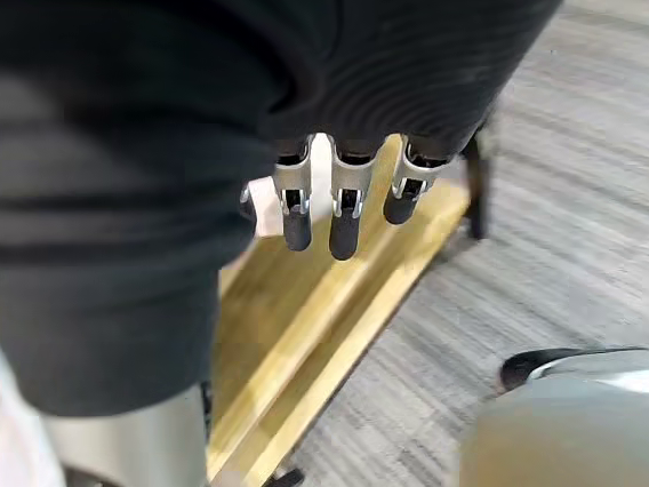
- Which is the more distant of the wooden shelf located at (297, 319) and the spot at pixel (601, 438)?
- the wooden shelf located at (297, 319)
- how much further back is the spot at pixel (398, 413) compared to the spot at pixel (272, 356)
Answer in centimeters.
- 19.1 cm
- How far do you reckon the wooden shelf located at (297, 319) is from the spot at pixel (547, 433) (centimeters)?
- 21.9 cm
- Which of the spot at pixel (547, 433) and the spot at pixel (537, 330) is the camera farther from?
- the spot at pixel (537, 330)
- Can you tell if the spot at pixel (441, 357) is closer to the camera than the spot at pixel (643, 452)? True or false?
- false
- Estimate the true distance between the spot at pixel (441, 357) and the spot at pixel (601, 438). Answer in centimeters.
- 38.8 cm
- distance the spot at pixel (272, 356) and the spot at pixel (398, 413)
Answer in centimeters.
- 29.6 cm
